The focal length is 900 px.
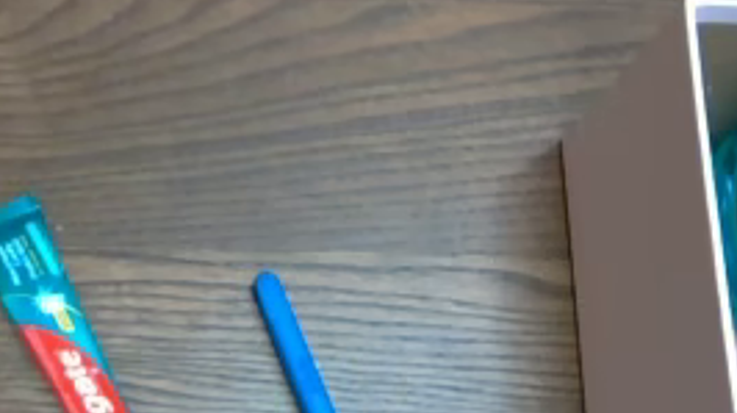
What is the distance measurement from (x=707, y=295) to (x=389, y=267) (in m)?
0.13

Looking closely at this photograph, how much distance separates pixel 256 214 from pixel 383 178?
0.184 feet

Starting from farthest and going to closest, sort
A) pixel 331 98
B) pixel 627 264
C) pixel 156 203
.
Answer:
pixel 331 98
pixel 156 203
pixel 627 264

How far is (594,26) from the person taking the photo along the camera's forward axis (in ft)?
1.42

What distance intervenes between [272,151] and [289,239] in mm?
40

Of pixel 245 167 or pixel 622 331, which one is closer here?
pixel 622 331

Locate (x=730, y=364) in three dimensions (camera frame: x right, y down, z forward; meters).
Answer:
(0.101, 0.045, 0.268)

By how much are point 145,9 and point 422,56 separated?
0.401ft

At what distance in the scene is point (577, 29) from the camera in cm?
43.0

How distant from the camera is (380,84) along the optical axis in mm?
401

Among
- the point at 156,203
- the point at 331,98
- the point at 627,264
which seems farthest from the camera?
the point at 331,98

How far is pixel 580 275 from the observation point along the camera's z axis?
37.3cm

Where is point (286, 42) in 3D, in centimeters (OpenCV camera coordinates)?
(-3.7, -7.0, 40.1)

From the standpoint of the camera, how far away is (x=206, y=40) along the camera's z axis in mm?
395

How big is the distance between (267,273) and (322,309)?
0.089 feet

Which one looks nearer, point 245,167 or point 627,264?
point 627,264

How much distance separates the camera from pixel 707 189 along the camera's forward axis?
0.946ft

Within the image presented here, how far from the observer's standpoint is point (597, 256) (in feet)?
1.18

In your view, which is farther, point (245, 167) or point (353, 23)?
point (353, 23)

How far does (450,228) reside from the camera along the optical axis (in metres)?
0.38

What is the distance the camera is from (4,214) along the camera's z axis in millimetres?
340

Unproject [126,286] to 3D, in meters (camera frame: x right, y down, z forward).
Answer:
(-0.096, 0.031, 0.346)

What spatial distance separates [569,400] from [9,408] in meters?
0.22
